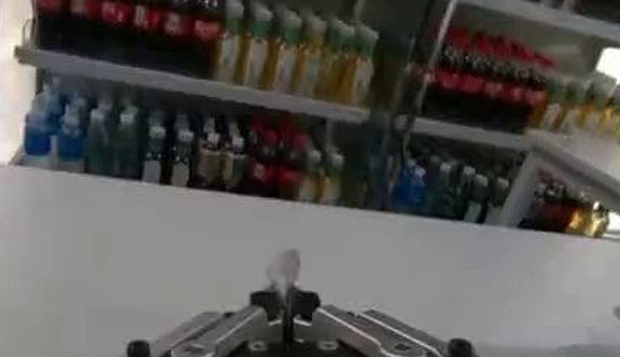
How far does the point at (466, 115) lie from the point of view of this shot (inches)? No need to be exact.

58 in

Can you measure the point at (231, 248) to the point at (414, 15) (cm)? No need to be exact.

97 cm

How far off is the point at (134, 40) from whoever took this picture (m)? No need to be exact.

1.13 m

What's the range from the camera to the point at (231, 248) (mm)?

424 mm

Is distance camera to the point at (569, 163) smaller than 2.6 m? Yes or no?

Yes

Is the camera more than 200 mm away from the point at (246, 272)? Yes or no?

Yes

